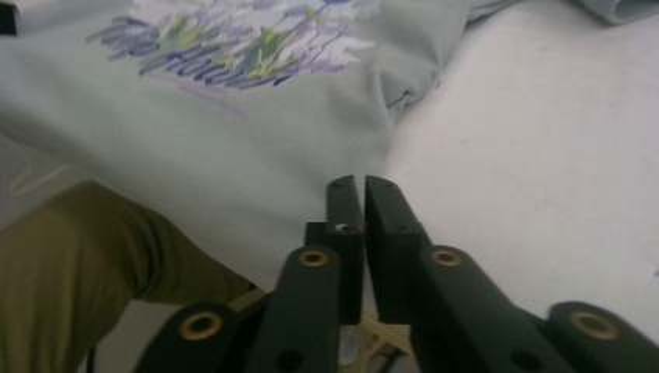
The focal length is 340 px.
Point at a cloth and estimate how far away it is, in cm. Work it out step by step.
Position in the image: (95, 252)
Edges: (64, 193), (119, 315)
Apparent span = sqrt((119 - 64)^2 + (315 - 193)^2) = 134 px
True span: about 14.8 cm
Depth = focal length * true span / apparent span = 340 * 14.8 / 134 = 37.6 cm
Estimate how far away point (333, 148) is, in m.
0.12
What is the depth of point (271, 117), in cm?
15.0
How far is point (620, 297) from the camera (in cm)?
9.1
